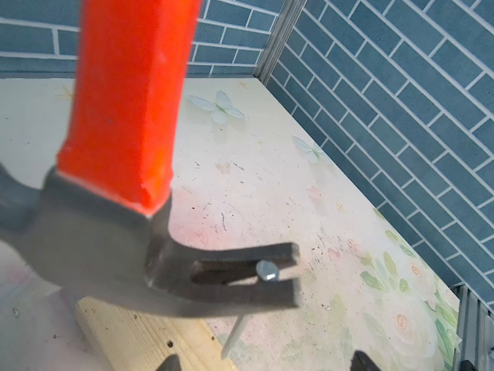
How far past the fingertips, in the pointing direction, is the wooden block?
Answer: 81 millimetres
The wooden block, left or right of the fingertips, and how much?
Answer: left by 110 millimetres
